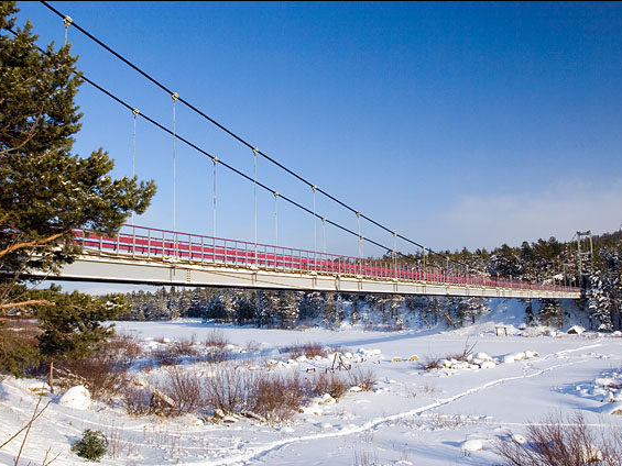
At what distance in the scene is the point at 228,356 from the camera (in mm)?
39253

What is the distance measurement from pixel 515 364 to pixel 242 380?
1865 cm

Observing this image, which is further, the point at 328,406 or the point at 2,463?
the point at 328,406

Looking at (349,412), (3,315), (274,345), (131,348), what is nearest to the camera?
(3,315)

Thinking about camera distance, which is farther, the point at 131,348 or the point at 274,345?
the point at 274,345

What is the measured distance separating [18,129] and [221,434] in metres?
9.99

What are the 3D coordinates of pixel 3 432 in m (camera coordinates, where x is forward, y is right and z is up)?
(10.43, -7.38, -4.80)

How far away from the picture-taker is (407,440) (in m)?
11.7

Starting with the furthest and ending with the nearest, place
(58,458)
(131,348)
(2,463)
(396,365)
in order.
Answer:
(131,348) > (396,365) > (58,458) > (2,463)

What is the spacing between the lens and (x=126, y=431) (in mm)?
13280

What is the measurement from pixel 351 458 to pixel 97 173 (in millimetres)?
9382

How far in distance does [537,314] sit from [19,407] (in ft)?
241

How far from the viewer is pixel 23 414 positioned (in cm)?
1300

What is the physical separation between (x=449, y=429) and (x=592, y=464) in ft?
19.3

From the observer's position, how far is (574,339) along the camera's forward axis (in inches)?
2027

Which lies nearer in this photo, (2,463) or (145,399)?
(2,463)

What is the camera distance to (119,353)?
1461 inches

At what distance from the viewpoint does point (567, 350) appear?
3803cm

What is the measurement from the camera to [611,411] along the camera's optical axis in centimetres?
1326

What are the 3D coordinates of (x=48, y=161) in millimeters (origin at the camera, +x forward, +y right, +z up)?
(10137, -6047, 1662)

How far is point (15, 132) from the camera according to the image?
1063cm

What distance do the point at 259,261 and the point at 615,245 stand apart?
64891mm

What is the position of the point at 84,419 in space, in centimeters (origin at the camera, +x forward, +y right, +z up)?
(1403, -730, -601)
